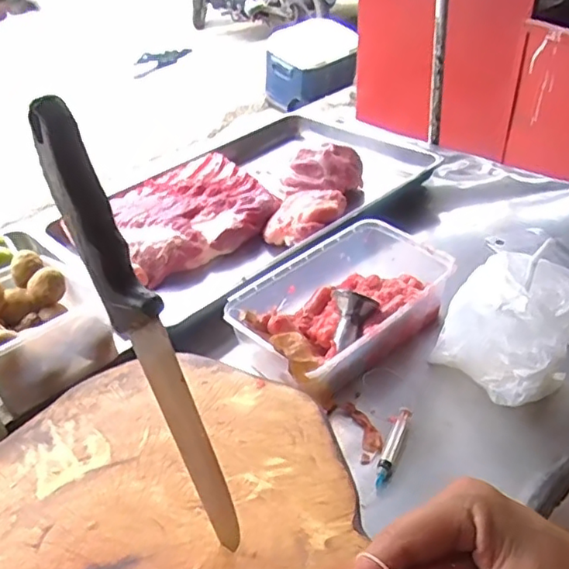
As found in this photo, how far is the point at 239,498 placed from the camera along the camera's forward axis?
17.78 inches

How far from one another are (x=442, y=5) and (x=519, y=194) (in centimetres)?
35.6

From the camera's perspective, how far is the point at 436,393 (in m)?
0.640

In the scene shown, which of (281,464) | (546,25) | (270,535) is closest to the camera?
(270,535)

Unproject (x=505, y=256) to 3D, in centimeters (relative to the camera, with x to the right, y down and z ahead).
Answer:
(21.8, -2.8, 58.4)

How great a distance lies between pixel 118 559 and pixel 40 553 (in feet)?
0.196

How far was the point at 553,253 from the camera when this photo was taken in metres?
0.808

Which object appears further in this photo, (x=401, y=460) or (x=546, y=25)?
(x=546, y=25)

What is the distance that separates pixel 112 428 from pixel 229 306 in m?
0.211

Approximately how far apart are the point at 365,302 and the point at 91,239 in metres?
0.380

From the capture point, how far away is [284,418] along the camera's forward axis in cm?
51.6

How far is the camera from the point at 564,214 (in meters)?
0.932

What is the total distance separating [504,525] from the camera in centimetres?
25.8

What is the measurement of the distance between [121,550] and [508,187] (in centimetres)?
83.1

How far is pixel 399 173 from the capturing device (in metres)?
1.042

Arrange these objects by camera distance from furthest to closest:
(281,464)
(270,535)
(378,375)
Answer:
1. (378,375)
2. (281,464)
3. (270,535)

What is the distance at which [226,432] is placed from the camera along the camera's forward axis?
0.506 m

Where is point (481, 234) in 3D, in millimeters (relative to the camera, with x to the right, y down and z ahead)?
(298, -75, 891)

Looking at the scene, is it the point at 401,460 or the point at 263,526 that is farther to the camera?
the point at 401,460

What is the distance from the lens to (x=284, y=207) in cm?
93.4

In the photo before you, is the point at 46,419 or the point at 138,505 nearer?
the point at 138,505

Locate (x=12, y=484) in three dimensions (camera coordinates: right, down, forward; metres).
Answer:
(-0.224, 0.165, 0.486)

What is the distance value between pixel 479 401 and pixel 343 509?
254 millimetres
